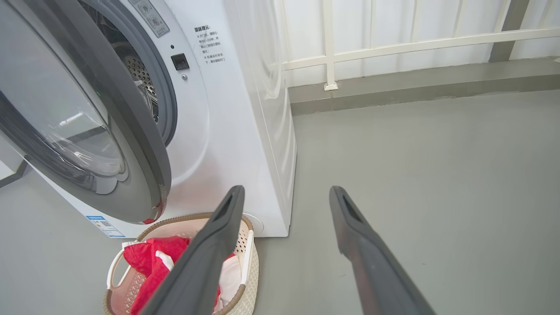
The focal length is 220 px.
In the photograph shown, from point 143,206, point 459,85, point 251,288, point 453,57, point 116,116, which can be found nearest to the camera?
point 116,116

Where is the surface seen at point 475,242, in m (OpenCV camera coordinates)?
(0.457, 0.204, 0.480)

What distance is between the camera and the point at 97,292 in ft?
1.867

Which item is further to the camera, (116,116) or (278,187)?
(278,187)

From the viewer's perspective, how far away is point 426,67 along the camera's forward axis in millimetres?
1210

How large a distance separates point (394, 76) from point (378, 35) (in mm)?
252

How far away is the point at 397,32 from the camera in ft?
3.521

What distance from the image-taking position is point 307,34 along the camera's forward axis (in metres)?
1.118

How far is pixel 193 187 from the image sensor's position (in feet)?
1.612

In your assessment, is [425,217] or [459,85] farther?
[459,85]

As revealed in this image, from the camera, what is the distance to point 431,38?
1068 millimetres

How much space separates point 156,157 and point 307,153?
2.259 ft

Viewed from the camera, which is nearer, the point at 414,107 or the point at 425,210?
the point at 425,210

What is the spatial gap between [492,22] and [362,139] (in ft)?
3.021

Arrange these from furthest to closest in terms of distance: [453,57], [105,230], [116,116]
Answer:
1. [453,57]
2. [105,230]
3. [116,116]

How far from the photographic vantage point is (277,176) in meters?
0.500

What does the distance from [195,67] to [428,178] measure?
0.718 metres

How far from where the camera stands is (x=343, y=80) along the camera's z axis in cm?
130.9

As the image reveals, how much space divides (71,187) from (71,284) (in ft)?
1.320

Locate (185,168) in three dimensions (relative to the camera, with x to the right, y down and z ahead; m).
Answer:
(-0.214, 0.028, 0.476)

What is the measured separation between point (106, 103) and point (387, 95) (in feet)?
3.812

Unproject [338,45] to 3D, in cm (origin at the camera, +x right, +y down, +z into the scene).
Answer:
(31.4, -59.5, 113.7)

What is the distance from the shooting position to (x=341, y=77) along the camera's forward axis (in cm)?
130.9
